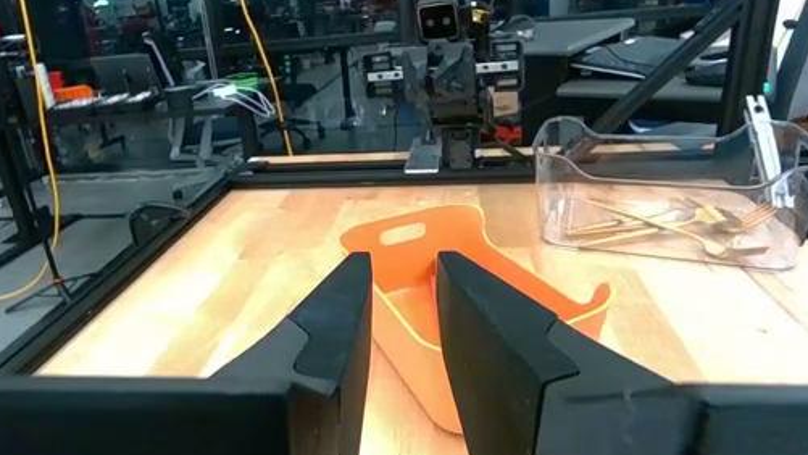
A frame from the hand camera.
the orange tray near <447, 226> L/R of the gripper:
Right.
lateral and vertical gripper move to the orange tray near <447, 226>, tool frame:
78 millimetres to the right, 153 millimetres down.
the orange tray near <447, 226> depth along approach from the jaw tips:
352 millimetres.
